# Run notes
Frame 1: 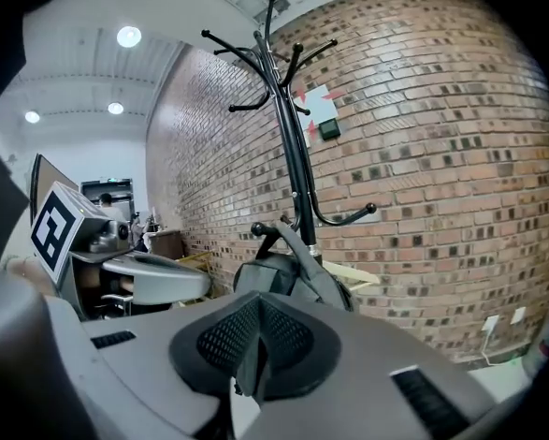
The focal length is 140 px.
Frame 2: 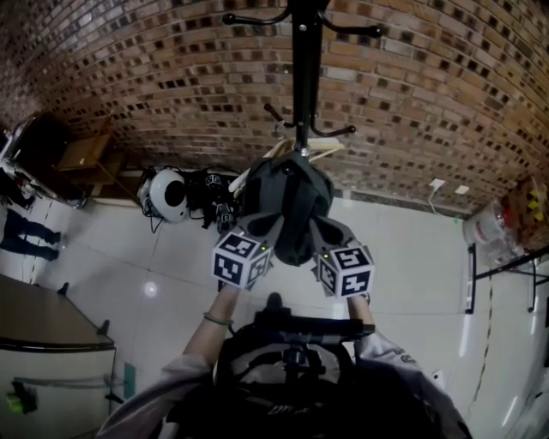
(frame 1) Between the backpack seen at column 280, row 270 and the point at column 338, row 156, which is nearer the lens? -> the backpack seen at column 280, row 270
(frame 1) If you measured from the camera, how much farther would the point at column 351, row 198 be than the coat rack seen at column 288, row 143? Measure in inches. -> 12 inches
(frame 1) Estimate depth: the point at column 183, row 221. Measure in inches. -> 71 inches
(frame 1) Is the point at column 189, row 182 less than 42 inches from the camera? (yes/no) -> no
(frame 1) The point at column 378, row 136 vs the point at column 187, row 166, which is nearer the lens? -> the point at column 378, row 136
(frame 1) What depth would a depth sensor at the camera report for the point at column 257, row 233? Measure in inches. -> 8 inches
